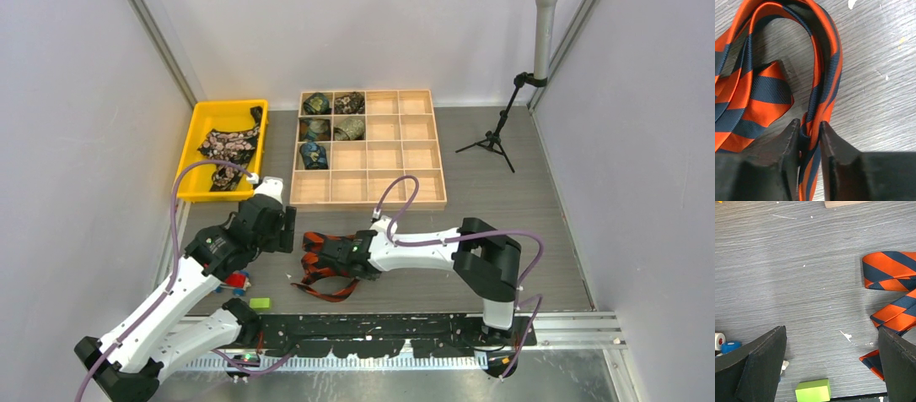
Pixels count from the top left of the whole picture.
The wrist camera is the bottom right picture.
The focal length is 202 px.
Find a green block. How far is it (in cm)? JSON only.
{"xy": [812, 391], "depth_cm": 30.3}
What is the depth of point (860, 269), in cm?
30.4
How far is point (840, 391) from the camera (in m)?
0.326
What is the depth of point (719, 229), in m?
0.309
